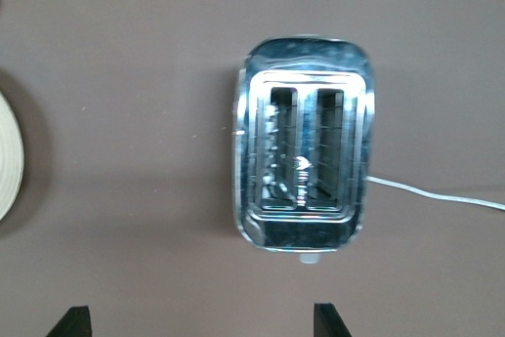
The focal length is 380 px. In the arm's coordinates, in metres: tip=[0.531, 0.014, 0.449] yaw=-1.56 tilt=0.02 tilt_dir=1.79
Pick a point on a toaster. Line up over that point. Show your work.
Toaster: pixel (304, 167)
Spot straight below the gripper: (225, 176)
Offset right in the picture ≈ 0.094 m
Offset up in the picture ≈ 0.032 m
Picture right, in the arm's axes = (cos(yaw), sin(yaw)) = (cos(-1.56), sin(-1.56)) = (0.011, -1.000)
Picture up, in the arm's axes = (-sin(yaw), cos(yaw)) = (1.000, 0.011)
Move = offset right * picture right + offset up * picture up = 0.094 * (0.011, -1.000) + 0.032 * (1.000, 0.011) = (0.033, -0.094) m
New position = tip + move = (0.531, 0.014) + (0.033, -0.094) = (0.564, -0.080) m
Length of the move = sqrt(0.033^2 + (-0.094)^2) = 0.100 m
Already lined up (within 0.02 m)? 0.100 >= 0.02, so no
